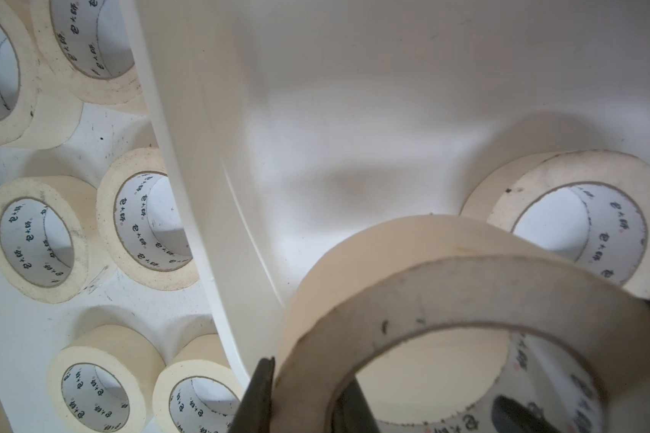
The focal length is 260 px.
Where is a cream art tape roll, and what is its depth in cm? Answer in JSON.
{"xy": [52, 258], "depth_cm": 27.5}
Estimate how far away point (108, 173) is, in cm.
20.9
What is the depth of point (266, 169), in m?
0.22
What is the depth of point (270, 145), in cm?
21.7
